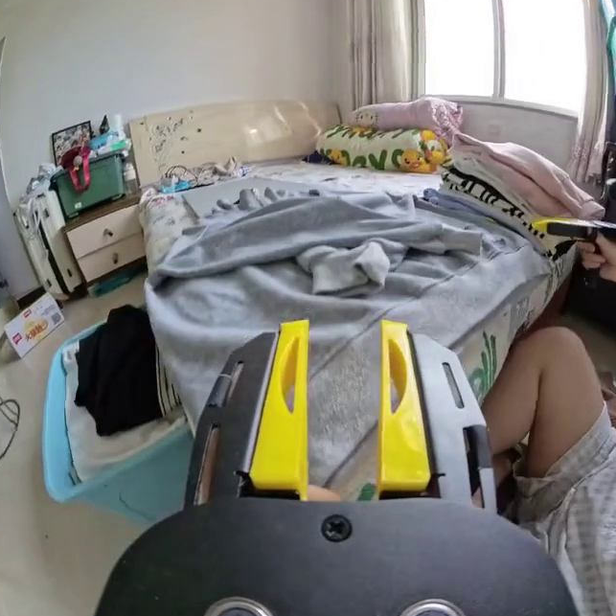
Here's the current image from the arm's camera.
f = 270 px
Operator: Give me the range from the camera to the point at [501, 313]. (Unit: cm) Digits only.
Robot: 47.4
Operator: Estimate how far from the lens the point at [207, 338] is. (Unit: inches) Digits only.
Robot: 18.5
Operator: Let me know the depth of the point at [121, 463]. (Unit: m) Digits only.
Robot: 0.584
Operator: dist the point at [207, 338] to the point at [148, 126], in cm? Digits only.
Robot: 377.0
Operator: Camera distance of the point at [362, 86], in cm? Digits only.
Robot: 309.6
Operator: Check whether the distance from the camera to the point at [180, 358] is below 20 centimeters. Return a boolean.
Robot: false
